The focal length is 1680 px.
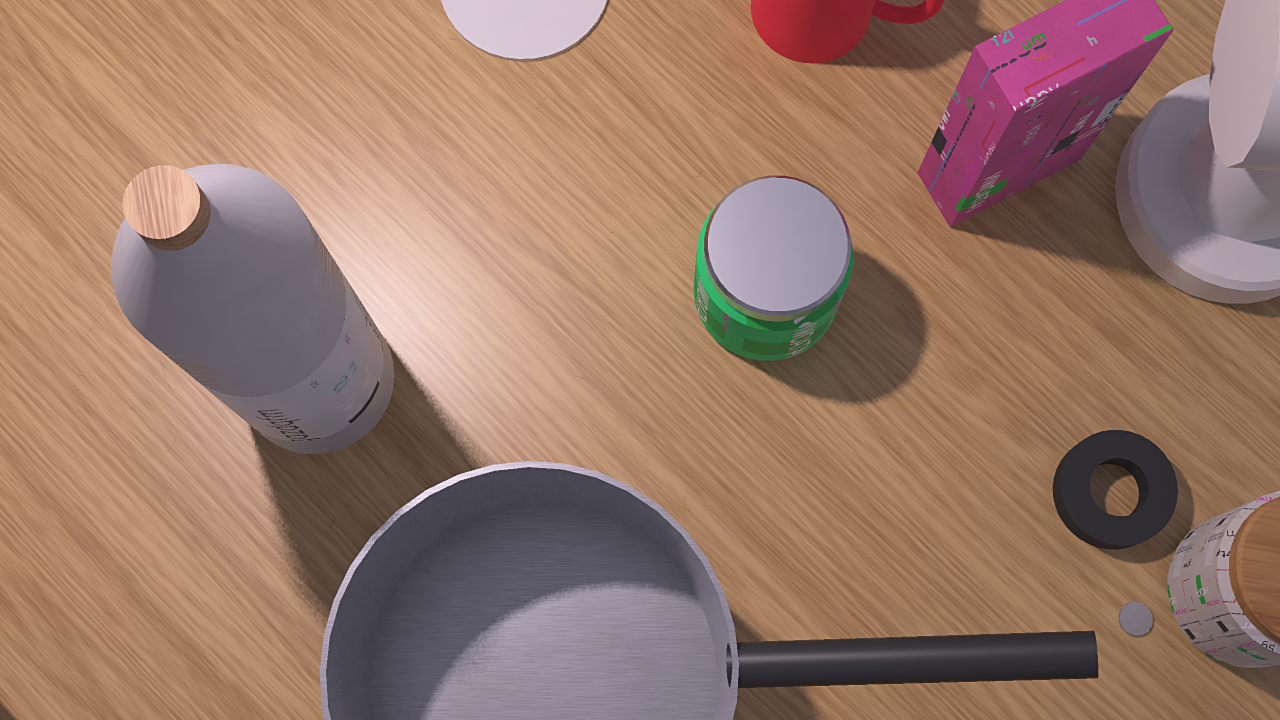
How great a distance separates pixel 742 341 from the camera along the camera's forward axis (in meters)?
0.918

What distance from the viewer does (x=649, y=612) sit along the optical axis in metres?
0.919

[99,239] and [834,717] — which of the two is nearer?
[834,717]

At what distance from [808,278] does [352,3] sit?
340mm

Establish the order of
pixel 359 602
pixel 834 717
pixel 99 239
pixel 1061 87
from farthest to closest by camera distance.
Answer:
pixel 99 239 > pixel 834 717 > pixel 359 602 > pixel 1061 87

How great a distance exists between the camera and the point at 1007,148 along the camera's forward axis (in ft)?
2.819

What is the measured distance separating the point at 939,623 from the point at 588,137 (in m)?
0.342

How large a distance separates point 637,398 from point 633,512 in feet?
0.321

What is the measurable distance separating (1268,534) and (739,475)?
0.278 m

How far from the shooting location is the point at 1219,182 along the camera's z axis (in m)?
0.891

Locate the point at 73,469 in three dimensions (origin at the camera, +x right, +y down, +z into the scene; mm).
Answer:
(-317, 61, 943)

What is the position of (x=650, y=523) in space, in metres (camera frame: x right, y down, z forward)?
(0.005, 0.084, 0.868)

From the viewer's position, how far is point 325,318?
0.766 m

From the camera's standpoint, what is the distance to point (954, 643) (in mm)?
788

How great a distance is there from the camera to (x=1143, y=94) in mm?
990

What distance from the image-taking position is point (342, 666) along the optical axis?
839 mm
